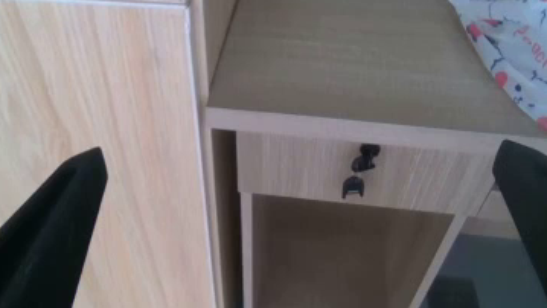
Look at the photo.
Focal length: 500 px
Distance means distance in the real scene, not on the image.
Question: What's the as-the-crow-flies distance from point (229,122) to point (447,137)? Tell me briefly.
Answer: I'd say 21.8 centimetres.

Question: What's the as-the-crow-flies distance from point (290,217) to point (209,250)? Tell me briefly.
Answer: I'd say 43.6 centimetres.

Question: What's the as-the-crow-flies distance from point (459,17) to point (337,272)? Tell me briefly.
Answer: I'd say 56.9 centimetres.

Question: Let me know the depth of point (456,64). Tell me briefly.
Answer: The depth is 57.9 centimetres.

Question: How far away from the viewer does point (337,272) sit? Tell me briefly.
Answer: Roughly 102.4 centimetres from the viewpoint.

